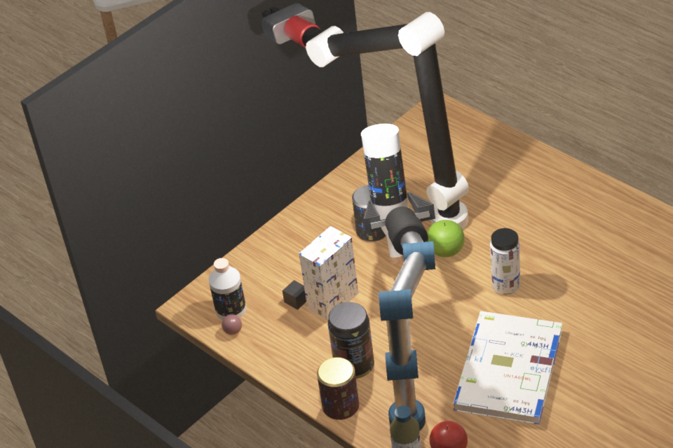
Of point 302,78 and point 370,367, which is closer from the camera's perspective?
point 370,367

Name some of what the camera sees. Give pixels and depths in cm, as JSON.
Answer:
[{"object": "box", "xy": [329, 271], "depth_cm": 310.8}, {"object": "cube", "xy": [294, 295], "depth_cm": 319.8}]

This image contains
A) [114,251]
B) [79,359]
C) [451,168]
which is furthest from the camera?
[79,359]

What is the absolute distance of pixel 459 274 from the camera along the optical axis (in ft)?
10.653

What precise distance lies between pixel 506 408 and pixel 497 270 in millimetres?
327

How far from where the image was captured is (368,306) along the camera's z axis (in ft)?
10.521

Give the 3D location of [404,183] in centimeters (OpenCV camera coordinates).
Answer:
(13.9, -8.4, 311.8)

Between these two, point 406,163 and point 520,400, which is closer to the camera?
point 520,400

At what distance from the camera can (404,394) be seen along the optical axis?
2884 millimetres

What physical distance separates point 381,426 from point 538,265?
534 millimetres

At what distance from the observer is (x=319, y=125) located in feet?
12.683

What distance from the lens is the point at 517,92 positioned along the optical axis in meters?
4.882

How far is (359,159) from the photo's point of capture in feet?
11.627

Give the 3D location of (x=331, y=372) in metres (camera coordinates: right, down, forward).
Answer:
(-0.010, 0.287, 2.942)

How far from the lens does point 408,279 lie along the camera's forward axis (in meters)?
2.802

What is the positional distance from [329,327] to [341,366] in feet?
0.296

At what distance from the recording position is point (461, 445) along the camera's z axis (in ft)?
9.401

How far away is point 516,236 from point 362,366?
1.353ft
